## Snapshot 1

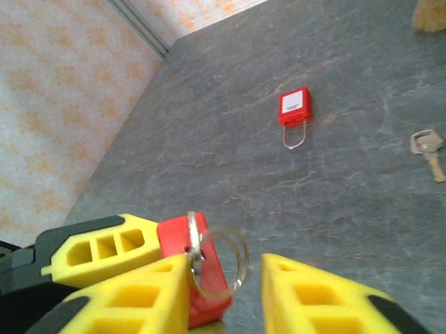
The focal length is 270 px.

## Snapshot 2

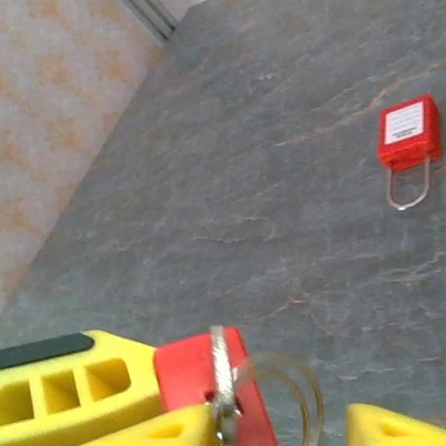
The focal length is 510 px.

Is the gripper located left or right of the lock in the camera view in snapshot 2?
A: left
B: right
A: left

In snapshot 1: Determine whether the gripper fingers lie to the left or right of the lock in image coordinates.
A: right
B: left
B: left

